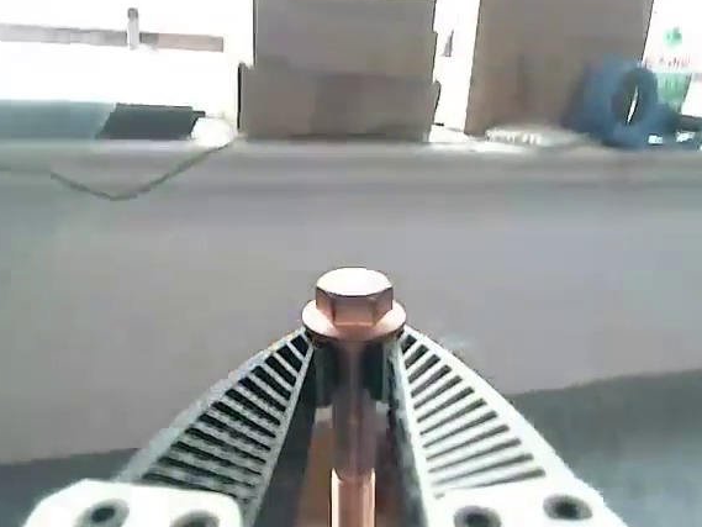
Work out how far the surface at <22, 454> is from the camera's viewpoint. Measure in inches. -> I'd say 17.0 inches.
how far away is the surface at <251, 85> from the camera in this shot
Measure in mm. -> I'd estimate 365 millimeters.
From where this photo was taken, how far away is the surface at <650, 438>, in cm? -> Its depth is about 54.5 centimeters.
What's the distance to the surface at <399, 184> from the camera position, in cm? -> Estimated at 45.5 centimeters.
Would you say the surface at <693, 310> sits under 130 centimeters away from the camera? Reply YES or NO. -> YES
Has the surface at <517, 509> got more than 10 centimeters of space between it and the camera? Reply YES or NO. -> NO
